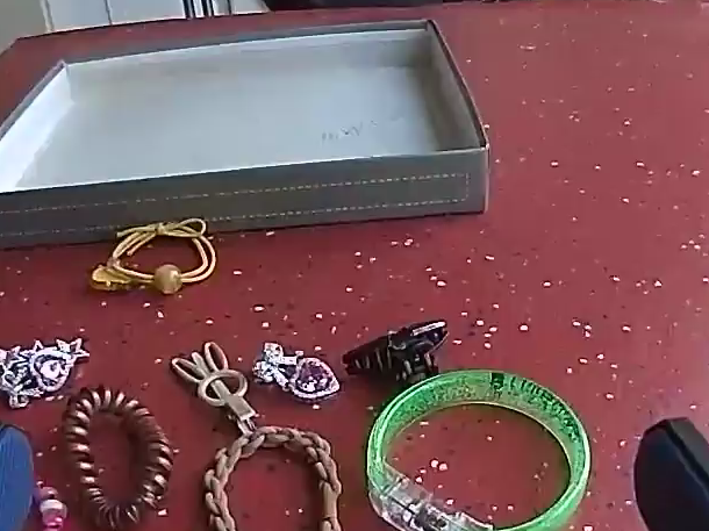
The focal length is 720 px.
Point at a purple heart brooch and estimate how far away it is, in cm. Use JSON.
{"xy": [301, 374], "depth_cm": 26.8}
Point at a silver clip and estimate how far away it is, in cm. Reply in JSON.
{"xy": [26, 368], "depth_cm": 28.0}
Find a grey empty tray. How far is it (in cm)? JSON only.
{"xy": [223, 212], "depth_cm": 35.8}
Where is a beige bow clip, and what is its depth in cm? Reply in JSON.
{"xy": [217, 386], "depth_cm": 27.2}
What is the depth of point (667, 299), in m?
0.29
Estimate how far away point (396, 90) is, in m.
0.49
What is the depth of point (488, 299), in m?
0.31
